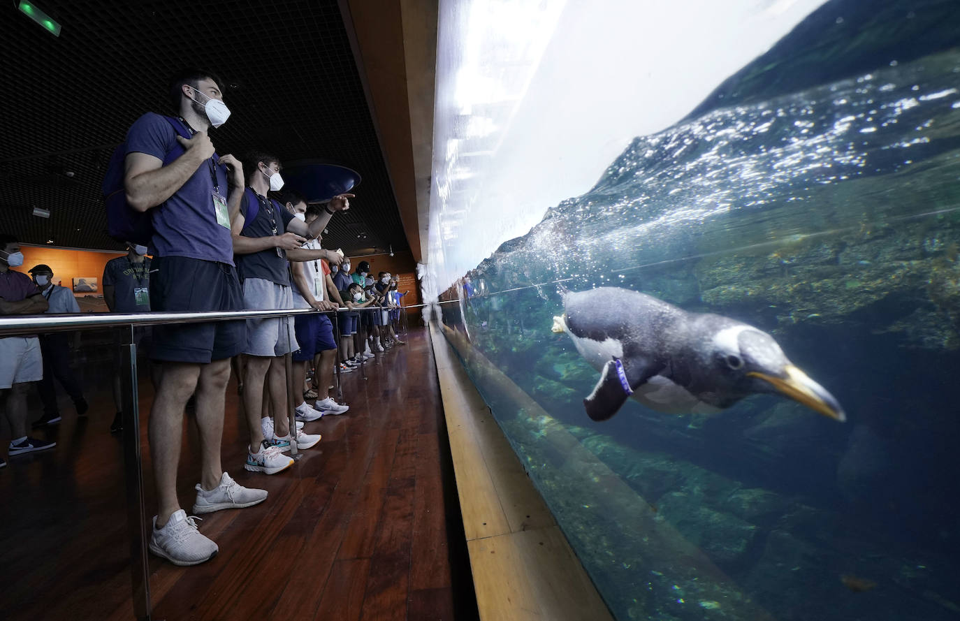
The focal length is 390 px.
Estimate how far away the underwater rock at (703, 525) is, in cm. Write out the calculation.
Edge pixels: (660, 500), (753, 547)
Actual size ≈ 15.8 cm
Apparent size = √((753 - 660)² + (547 - 500)²) = 104 px
Depth = focal length · actual size / apparent size = 390 · 15.8 / 104 = 59.2 cm
